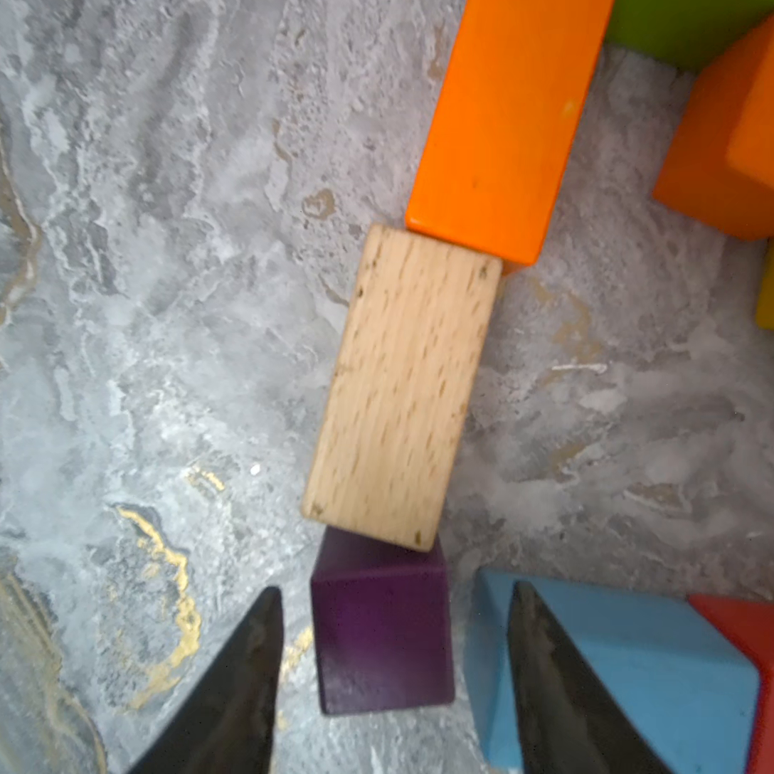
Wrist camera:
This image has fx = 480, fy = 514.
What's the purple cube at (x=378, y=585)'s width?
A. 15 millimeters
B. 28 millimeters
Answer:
B
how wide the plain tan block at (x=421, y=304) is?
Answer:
28 millimeters
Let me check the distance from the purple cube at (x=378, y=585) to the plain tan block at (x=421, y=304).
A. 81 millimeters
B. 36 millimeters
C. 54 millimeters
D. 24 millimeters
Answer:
C
